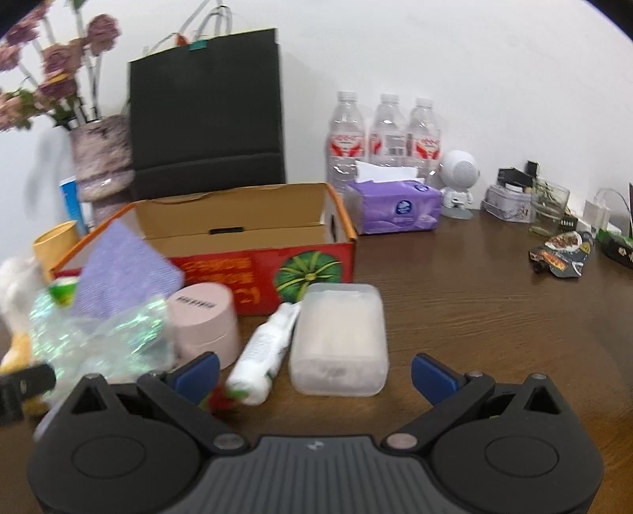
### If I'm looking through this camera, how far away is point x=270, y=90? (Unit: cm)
Depth: 35.0 cm.

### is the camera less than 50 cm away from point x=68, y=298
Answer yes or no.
yes

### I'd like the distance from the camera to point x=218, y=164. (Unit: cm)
Estimated at 40.7 cm.

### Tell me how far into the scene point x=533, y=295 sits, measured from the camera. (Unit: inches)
Depth: 11.6 in.

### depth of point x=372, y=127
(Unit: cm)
Looks like 47.4 cm.

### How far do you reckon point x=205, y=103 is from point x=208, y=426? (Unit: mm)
approx 447 mm

